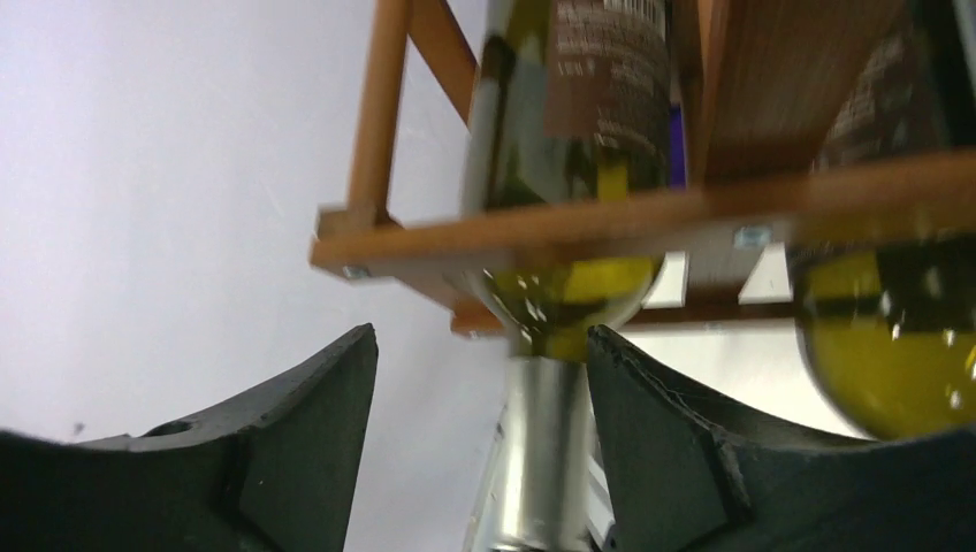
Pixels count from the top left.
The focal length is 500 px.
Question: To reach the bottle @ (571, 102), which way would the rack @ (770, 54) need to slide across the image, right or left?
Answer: left

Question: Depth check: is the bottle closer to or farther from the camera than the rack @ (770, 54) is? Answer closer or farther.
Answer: farther

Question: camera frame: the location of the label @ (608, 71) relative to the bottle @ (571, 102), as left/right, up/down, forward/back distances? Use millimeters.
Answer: right by 12 mm, up by 11 mm, forward by 3 mm

